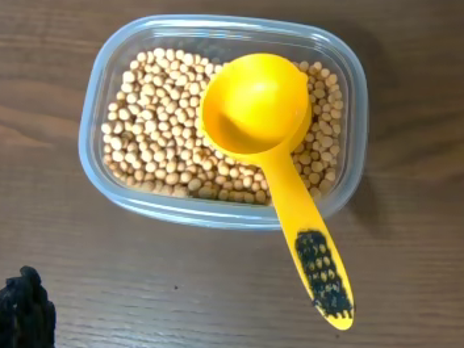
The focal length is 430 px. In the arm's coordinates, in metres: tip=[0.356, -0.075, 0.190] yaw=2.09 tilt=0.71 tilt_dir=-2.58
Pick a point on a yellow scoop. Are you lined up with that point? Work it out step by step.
Yellow scoop: pixel (255, 114)
Where the gripper would land if lowered vertically: (259, 281)
Gap right in the picture ≈ -0.002 m
Gap up in the picture ≈ 0.099 m
Picture right, in the arm's axes = (cos(yaw), sin(yaw)) = (cos(2.09), sin(2.09)) = (-0.496, 0.868)
Picture up, in the arm's axes = (-sin(yaw), cos(yaw)) = (-0.868, -0.496)
Move = gap right · picture right + gap up · picture up = -0.002 · (-0.496, 0.868) + 0.099 · (-0.868, -0.496) = (-0.085, -0.051) m
Goal = tip + move = (0.356, -0.075) + (-0.085, -0.051) = (0.271, -0.126) m
Length of the move = √((-0.085)² + (-0.051)²) = 0.099 m
Lined up (within 0.02 m)? 0.099 ≥ 0.02, so no
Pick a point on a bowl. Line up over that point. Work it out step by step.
Bowl: pixel (222, 37)
Where the gripper would land if lowered vertically: (259, 281)
Gap right in the picture ≈ -0.022 m
Gap up in the picture ≈ 0.144 m
Picture right, in the arm's axes = (cos(yaw), sin(yaw)) = (cos(2.09), sin(2.09)) = (-0.496, 0.868)
Picture up, in the arm's axes = (-sin(yaw), cos(yaw)) = (-0.868, -0.496)
Move = gap right · picture right + gap up · picture up = -0.022 · (-0.496, 0.868) + 0.144 · (-0.868, -0.496) = (-0.114, -0.091) m
Goal = tip + move = (0.356, -0.075) + (-0.114, -0.091) = (0.242, -0.166) m
Length of the move = √((-0.114)² + (-0.091)²) = 0.146 m
Already lined up (within 0.02 m)? 0.146 ≥ 0.02, so no
